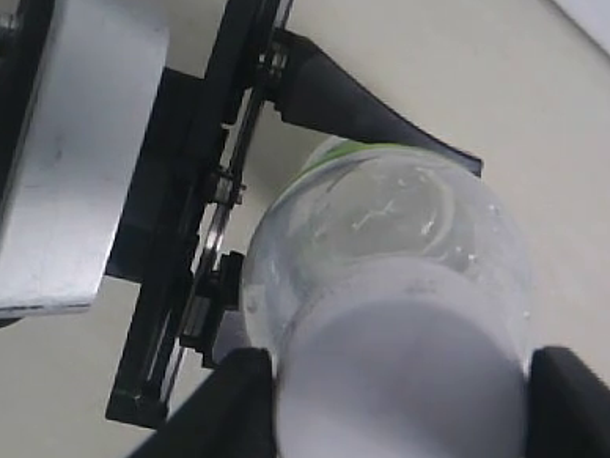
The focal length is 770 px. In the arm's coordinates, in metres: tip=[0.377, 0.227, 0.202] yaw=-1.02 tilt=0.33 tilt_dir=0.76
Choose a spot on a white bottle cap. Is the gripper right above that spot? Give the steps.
White bottle cap: at (387, 354)
Spot straight below the gripper: (425, 250)
Error right in the picture ≈ -0.001 m
Error up in the picture ≈ 0.011 m, ignoring height (the point only appears below the landing spot because of the viewpoint)
Picture right, in the arm's axes = (cos(yaw), sin(yaw)) = (cos(-1.02), sin(-1.02)) = (0.523, -0.852)
Picture up, in the arm's axes = (-sin(yaw), cos(yaw)) = (0.852, 0.523)
Move = error right · picture right + error up · picture up = -0.001 · (0.523, -0.852) + 0.011 · (0.852, 0.523) = (0.009, 0.007) m
New position = tip + move = (0.377, 0.227) + (0.009, 0.007) = (0.386, 0.234) m
Length of the move = √(0.009² + 0.007²) = 0.011 m
Lined up (within 0.02 m)? 0.011 < 0.02, so yes
